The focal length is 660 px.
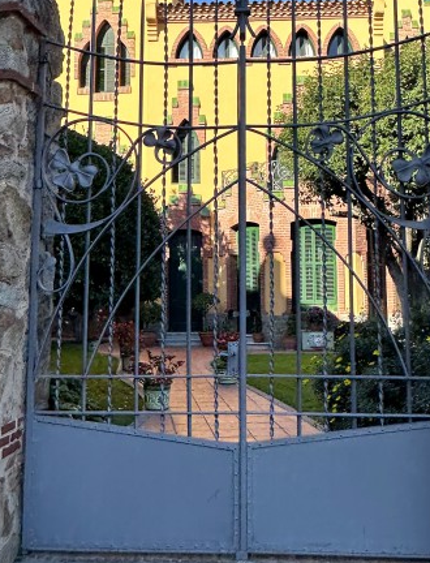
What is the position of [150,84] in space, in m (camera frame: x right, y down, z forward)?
(-1.78, -5.42, 17.75)

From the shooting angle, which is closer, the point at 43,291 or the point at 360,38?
the point at 43,291

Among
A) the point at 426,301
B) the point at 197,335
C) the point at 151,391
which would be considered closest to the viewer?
the point at 426,301

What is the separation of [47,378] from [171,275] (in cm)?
847

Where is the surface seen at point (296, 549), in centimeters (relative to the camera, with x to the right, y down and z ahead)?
(46, 148, 394)

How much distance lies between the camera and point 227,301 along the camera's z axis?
583 inches

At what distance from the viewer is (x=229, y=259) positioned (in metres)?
14.9

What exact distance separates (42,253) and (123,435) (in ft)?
3.88

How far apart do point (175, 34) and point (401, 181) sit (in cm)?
1577

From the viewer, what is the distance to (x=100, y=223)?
3927 millimetres

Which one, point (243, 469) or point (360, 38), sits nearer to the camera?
point (243, 469)

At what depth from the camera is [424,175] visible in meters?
3.93

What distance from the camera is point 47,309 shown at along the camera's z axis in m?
4.39

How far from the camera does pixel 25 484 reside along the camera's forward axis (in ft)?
13.5

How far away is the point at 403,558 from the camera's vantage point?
3886 millimetres

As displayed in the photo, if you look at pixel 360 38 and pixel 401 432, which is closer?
pixel 401 432

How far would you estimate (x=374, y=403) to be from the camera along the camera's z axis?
489cm

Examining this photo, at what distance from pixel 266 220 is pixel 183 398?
7.20 metres

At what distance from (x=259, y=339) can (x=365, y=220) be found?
5.11 m

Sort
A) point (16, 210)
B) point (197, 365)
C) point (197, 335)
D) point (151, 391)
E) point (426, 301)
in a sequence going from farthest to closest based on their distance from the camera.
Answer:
point (197, 335), point (197, 365), point (151, 391), point (426, 301), point (16, 210)

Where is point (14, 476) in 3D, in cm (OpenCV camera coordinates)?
(-114, 110, 403)

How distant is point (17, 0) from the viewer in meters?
3.72

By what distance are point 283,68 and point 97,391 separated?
1200 cm
